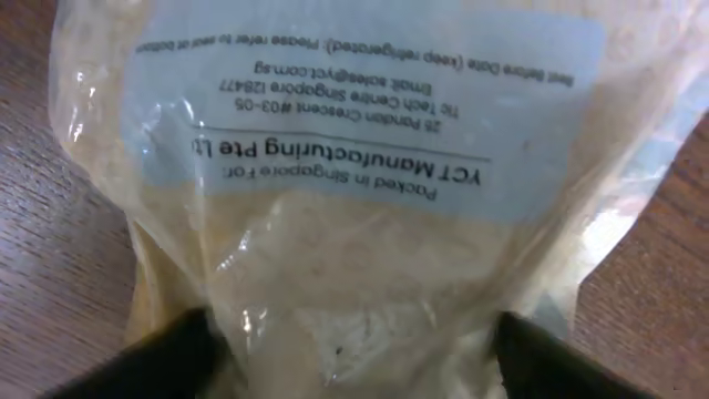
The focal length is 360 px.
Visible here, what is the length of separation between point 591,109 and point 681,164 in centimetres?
3.2

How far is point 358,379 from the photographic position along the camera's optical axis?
0.256 ft

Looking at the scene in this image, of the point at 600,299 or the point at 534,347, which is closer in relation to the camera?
the point at 534,347

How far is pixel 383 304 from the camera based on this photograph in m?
0.079

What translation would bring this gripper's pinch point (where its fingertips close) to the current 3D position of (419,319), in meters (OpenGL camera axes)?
(0.015, 0.008, 0.015)

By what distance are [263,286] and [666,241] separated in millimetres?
105

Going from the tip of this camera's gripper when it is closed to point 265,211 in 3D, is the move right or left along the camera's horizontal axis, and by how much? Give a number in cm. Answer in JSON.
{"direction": "left", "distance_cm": 1.9}

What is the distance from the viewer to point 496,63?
81mm

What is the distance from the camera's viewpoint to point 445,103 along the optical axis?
0.265ft

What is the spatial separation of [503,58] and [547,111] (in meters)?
0.016

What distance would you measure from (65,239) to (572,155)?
13.3cm

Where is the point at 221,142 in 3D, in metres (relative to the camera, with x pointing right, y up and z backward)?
(-0.029, 0.012, -0.079)

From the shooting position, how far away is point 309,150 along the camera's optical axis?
8.0cm

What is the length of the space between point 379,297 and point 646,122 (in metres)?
0.075

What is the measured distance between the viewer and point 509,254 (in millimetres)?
84

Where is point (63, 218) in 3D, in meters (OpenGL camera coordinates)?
(-0.078, -0.006, -0.097)

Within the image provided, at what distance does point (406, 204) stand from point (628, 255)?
0.213ft

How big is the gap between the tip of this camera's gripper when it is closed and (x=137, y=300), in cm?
5.9

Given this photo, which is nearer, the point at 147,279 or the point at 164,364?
the point at 164,364

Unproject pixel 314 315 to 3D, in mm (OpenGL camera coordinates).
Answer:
(-8, -26, -79)

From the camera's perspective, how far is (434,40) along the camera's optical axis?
0.080 meters

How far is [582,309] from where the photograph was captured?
0.098 metres

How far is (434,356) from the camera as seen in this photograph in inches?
3.24
